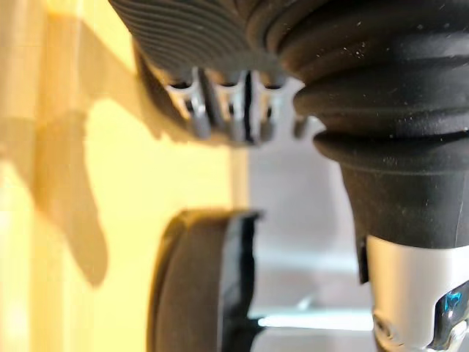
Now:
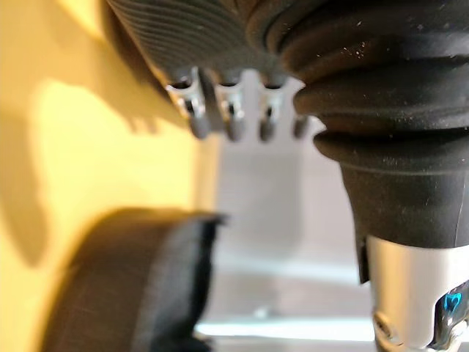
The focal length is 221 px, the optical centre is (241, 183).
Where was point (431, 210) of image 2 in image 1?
on the gripper
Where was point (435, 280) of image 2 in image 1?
on the gripper
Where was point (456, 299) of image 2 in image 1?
on the gripper
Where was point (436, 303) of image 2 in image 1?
on the gripper
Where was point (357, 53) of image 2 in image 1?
on the gripper
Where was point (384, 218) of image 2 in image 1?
on the gripper
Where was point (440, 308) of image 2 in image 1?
on the gripper
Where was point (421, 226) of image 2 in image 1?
on the gripper
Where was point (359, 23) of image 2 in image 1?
on the gripper
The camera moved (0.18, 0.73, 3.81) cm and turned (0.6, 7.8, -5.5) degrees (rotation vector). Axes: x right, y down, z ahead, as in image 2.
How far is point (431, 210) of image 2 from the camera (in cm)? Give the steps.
In image 1: it moves with the camera, so can't triangulate
Depth: about 5.0 cm
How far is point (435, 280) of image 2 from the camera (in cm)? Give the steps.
In image 1: it moves with the camera, so can't triangulate
Depth: about 5.2 cm
